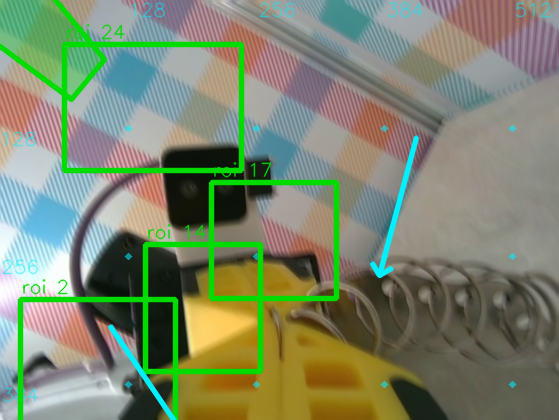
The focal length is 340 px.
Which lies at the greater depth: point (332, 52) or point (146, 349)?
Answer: Point (332, 52).
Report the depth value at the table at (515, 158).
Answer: ~47.3 cm.
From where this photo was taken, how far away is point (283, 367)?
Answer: ~6.7 cm.
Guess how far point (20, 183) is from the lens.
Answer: ~70.5 cm.
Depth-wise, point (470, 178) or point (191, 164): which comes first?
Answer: Point (191, 164).
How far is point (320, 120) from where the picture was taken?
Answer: ~77.7 cm.
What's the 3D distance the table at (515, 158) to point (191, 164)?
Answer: ~48.3 cm.
